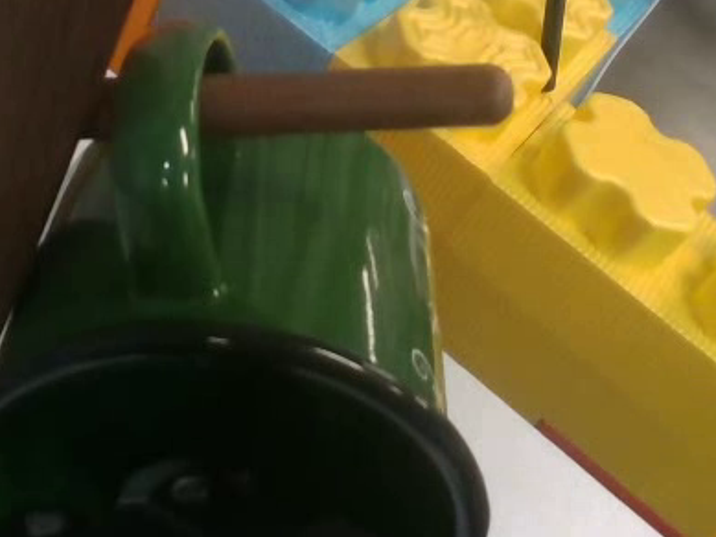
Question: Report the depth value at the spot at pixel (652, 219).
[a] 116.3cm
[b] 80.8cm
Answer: b

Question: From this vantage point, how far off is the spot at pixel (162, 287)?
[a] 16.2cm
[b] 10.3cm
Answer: a

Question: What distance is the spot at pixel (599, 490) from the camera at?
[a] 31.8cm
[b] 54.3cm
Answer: b

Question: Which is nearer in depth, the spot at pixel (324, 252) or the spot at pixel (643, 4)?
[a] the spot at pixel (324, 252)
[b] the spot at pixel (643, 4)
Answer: a

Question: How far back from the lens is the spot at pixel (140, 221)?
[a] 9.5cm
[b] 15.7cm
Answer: b

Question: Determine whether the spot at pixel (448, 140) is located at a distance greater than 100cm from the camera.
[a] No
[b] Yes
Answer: a

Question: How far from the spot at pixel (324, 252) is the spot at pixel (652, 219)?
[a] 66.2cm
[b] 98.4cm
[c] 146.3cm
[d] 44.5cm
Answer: a

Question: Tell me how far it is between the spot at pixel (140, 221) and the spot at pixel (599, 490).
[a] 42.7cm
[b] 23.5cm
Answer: a

